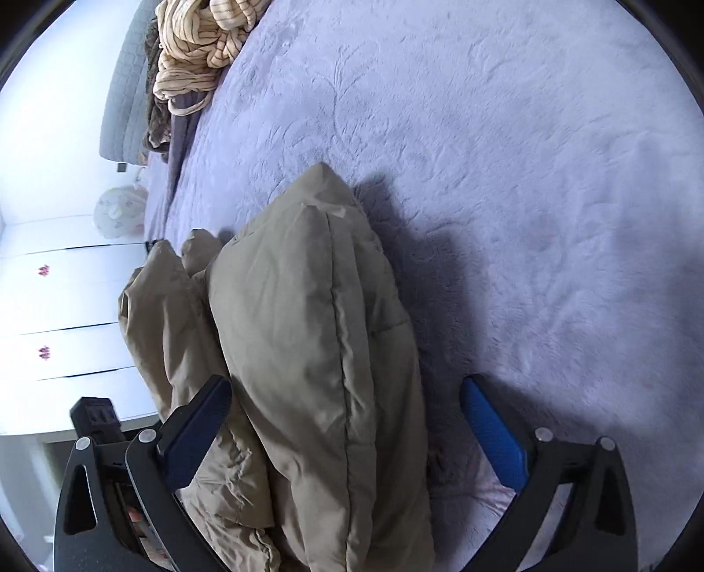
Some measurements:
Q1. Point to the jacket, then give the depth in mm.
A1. (307, 360), 84 mm

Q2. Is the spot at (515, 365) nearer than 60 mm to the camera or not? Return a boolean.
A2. False

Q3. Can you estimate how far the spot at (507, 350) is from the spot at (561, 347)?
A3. Roughly 23 mm.

